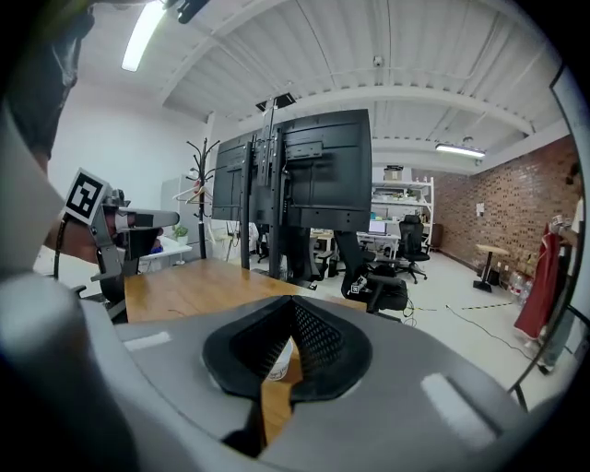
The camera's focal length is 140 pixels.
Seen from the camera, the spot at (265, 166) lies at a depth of 70.4 centimetres.
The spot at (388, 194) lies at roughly 288.1 centimetres from the camera.
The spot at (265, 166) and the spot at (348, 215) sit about 50.0 centimetres from each other.
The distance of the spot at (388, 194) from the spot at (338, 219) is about 313.7 centimetres.
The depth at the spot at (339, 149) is 62.0 centimetres.
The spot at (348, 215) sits 61.8 centimetres from the camera.
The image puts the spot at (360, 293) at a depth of 100.9 centimetres.
